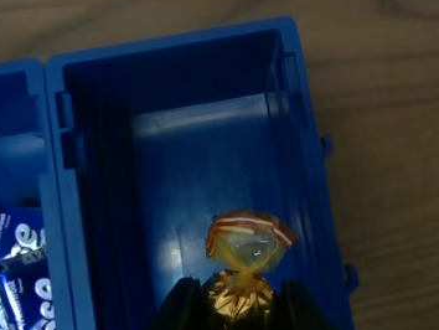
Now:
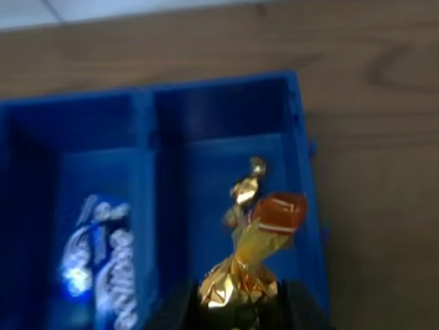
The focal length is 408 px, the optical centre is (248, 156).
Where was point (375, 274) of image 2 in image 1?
[397, 278]
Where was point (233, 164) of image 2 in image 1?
[202, 143]
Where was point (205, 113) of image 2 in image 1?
[153, 83]
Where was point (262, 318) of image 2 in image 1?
on the gripper
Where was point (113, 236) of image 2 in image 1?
[36, 281]
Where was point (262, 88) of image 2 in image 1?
[240, 45]
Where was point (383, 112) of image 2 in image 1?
[403, 54]
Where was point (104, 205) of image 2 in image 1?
[23, 228]
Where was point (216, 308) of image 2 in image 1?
on the gripper
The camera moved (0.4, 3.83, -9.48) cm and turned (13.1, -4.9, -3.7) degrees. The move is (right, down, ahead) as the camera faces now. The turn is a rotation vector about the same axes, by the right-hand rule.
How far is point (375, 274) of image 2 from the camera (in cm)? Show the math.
In image 1: (397, 278)
Lens distortion: small
With the camera's turn undone = (397, 278) rotated by (-13.1, 4.9, 3.7) degrees = (444, 409)
Parallax in y = 409 − 274 = 135 px
Pixels from centre = 409 − 156 = 253 px
Depth = (focal length × move down − pixels from centre × move ahead) ÷ parallax = (408 × 3.83 − 253 × (-9.48)) ÷ 135 = (1562.64 − (-2398.44)) ÷ 135 = 3961.08 ÷ 135 = 29.3 cm
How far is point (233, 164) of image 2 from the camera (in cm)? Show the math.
In image 1: (202, 143)
Lens distortion: small
With the camera's turn undone = (202, 143) rotated by (-13.1, 4.9, 3.7) degrees = (235, 235)
Parallax in y = 235 − 164 = 71 px
Pixels from centre = 235 − 156 = 79 px
Depth = (focal length × move down − pixels from centre × move ahead) ÷ parallax = (408 × 3.83 − 79 × (-9.48)) ÷ 71 = (1562.64 − (-748.92)) ÷ 71 = 2311.56 ÷ 71 = 32.6 cm
